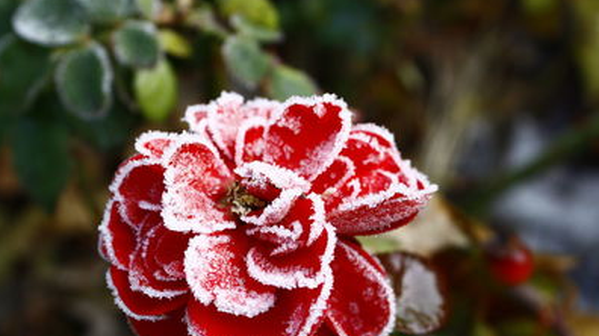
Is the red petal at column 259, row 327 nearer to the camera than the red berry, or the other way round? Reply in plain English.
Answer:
The red petal, by the look of it.
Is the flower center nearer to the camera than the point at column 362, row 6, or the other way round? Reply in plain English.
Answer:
The flower center, by the look of it.
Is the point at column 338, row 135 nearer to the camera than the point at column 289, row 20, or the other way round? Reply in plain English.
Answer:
The point at column 338, row 135, by the look of it.
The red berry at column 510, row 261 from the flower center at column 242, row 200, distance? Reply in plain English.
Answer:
Somewhere around 11 cm.
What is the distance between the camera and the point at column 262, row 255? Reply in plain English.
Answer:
About 22 cm from the camera.
